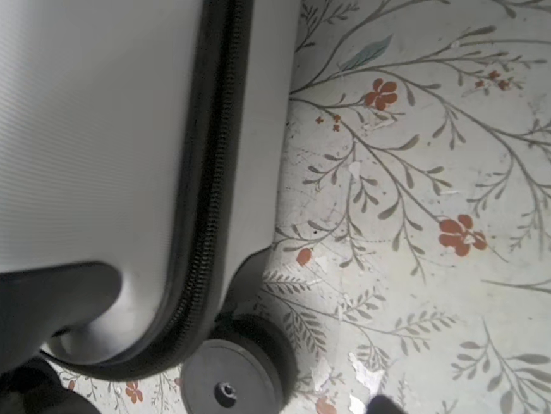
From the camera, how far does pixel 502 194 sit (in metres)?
0.22

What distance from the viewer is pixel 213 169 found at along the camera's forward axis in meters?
0.15

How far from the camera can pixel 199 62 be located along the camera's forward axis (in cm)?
13.3

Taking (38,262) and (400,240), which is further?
(400,240)

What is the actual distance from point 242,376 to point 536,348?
13.2cm

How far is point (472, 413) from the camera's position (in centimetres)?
22.7

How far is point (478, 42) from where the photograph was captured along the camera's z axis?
219mm

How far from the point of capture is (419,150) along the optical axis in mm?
231

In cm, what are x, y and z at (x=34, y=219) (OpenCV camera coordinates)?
(-5.6, 0.3, 9.0)

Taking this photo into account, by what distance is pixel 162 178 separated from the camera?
12.7cm

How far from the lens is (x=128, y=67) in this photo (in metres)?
0.11

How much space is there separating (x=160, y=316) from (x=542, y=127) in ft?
0.59

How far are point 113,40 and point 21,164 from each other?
0.124 feet

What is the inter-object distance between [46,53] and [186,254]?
77 millimetres

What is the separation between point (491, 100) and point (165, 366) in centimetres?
18.2

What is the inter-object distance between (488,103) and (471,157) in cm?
2.4

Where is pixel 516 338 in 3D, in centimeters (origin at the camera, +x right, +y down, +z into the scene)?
(10.3, 5.3, 21.8)

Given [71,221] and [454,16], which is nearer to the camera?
[71,221]

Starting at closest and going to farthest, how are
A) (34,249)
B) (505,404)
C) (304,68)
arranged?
(34,249), (505,404), (304,68)

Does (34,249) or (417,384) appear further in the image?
(417,384)

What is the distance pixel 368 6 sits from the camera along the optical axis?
0.24 meters

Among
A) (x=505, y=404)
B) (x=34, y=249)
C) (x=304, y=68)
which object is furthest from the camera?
(x=304, y=68)

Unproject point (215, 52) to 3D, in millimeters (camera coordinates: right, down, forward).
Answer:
(-21, -49, 139)
